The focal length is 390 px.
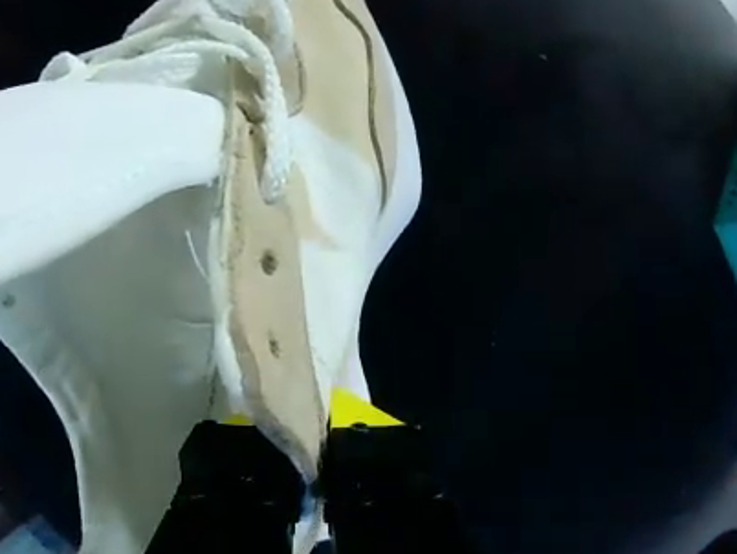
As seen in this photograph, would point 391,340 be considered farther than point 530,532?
No

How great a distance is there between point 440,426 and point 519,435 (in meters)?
0.062

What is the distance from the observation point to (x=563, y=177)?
0.231m

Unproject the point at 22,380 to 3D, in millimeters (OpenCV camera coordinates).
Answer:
(-279, 96, 215)

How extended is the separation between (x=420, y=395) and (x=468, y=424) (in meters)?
0.042

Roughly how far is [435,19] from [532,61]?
0.245 feet

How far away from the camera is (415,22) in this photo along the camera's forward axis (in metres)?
0.217

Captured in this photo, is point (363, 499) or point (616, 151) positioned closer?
point (363, 499)

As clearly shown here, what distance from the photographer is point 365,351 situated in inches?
9.07

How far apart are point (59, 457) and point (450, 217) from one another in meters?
0.361

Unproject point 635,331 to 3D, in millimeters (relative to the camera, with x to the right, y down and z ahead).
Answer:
(207, 45, 244)

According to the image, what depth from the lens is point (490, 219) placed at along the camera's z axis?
0.754 ft

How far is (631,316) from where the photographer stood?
0.796 ft

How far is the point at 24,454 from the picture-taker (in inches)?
8.65

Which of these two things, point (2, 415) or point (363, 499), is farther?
point (2, 415)

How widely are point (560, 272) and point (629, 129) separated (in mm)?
131

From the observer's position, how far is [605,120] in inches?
9.08

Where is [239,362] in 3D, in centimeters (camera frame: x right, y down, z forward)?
(-2.6, 1.8, 7.6)

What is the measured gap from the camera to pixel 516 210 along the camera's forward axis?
0.230 meters

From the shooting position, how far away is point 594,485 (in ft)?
0.830

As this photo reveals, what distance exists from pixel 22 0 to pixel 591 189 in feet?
1.765
